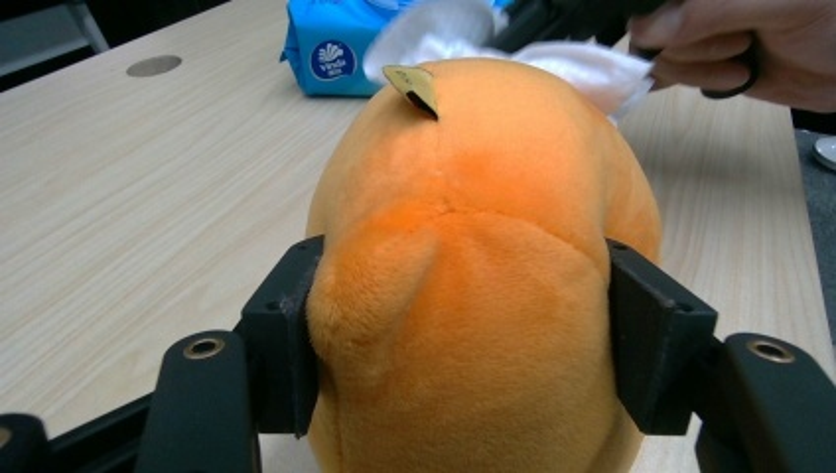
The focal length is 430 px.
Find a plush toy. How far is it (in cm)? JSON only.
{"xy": [474, 274], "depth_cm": 6.5}
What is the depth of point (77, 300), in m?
0.20
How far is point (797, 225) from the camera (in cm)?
21.8
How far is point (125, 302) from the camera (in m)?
0.20
